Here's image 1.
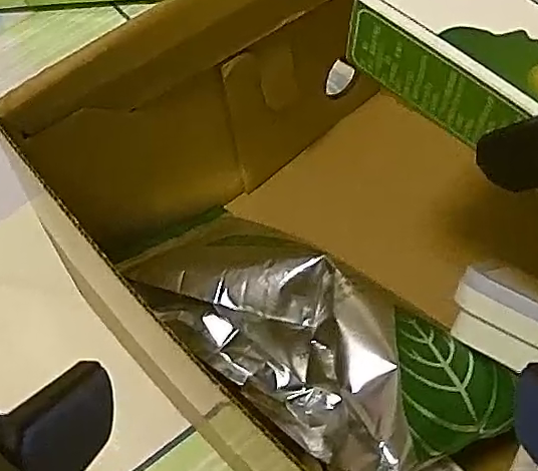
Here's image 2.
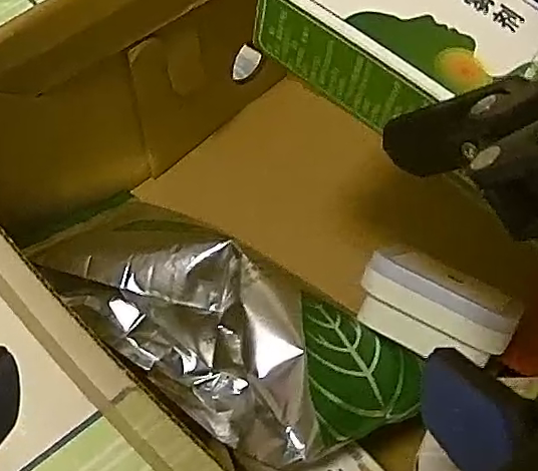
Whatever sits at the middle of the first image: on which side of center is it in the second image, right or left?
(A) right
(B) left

(B)

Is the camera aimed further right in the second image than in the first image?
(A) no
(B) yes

(B)

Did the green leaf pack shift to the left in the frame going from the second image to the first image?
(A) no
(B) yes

(A)

